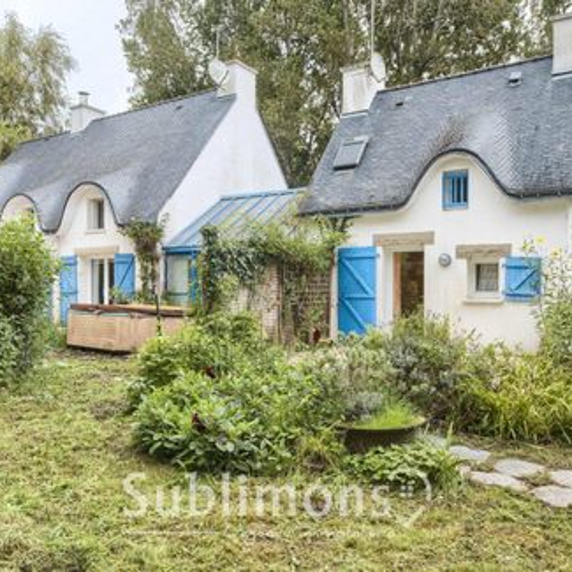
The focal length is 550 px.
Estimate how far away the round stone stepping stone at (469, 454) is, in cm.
435.2
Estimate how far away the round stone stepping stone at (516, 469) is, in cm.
403.5
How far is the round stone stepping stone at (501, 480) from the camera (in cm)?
376.8
